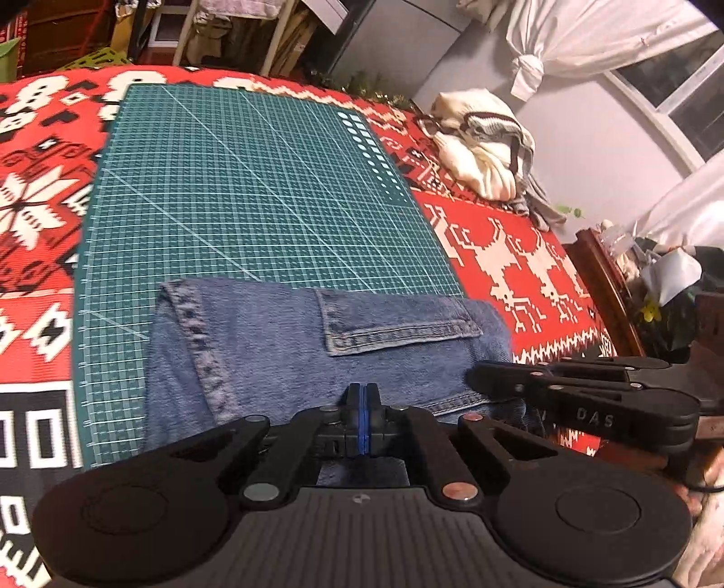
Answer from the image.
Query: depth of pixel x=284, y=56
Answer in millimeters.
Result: approx. 1236mm
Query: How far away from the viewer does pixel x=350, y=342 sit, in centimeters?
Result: approx. 17.7cm
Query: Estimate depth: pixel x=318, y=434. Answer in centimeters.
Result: approx. 9.8cm
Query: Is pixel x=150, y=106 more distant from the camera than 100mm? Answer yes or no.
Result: yes
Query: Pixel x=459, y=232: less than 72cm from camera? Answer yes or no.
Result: yes
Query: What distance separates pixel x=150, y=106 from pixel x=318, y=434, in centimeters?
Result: approx. 33.9cm
